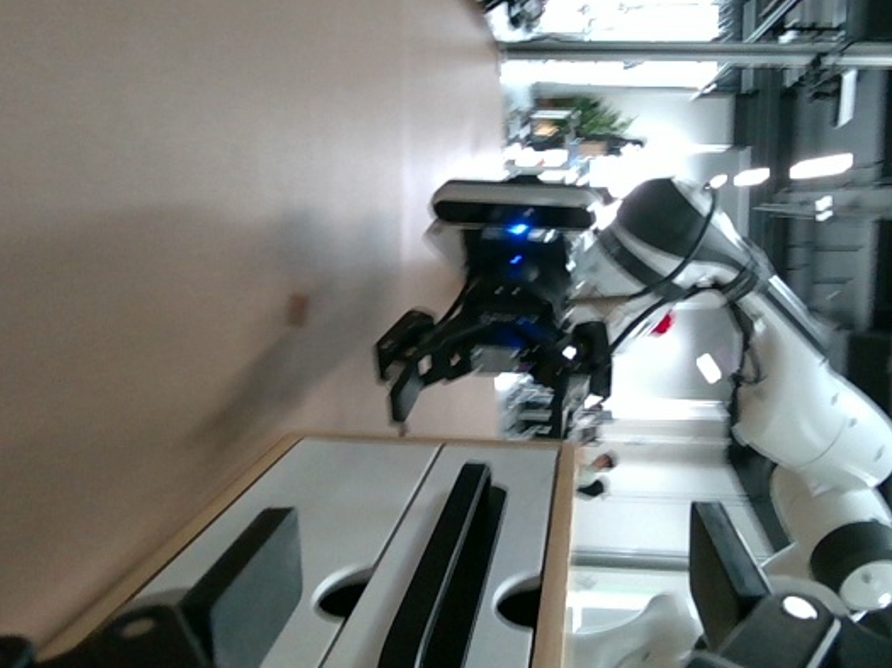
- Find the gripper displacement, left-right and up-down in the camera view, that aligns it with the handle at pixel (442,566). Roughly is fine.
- The alignment correction needed for the handle at pixel (442,566) in the gripper's own frame is 3 centimeters left and 7 centimeters down.
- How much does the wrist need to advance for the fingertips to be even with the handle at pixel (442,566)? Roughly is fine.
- The axial distance from the jaws to the handle at pixel (442,566) is 11 centimeters.
